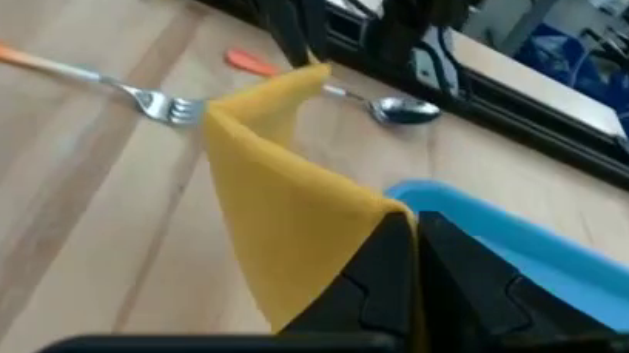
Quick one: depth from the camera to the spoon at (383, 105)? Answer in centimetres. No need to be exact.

46

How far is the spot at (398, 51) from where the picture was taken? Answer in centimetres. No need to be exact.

48

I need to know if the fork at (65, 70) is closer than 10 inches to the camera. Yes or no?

No

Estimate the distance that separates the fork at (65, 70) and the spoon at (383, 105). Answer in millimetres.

259

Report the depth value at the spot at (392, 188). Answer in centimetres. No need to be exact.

38

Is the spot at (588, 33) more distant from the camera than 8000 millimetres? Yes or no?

No

